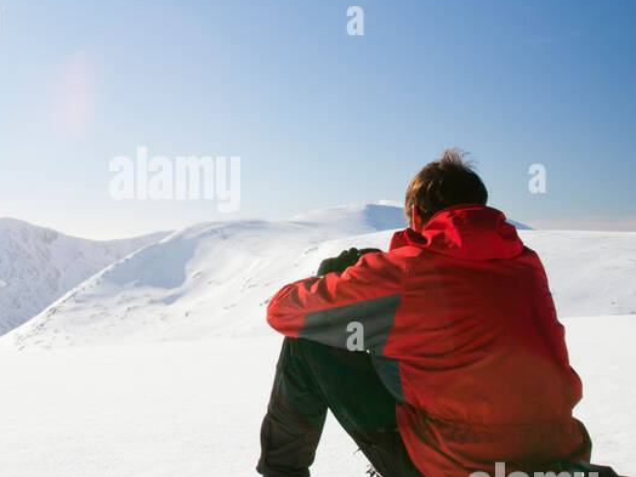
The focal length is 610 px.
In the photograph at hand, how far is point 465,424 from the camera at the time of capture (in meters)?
2.73

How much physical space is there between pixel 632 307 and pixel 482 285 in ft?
133

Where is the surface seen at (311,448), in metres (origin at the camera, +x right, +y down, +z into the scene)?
(-0.08, 1.13, 3.30)

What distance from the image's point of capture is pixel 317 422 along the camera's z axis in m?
3.29

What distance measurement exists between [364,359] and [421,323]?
1.58ft

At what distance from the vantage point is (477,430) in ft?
8.88

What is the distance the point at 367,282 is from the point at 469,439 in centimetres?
76

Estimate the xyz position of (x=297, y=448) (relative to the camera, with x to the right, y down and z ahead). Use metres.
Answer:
(-0.15, 1.14, 3.31)

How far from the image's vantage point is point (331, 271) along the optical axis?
130 inches

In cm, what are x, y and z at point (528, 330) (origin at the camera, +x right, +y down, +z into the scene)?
(78, 38, 269)

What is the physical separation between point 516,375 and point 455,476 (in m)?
0.50

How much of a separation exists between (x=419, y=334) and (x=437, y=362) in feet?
0.44

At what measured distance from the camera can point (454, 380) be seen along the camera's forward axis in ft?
8.88

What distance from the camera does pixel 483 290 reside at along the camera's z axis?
2682 mm

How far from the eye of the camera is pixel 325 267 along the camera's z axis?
341cm

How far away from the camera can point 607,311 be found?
3922cm

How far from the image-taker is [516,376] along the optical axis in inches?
105
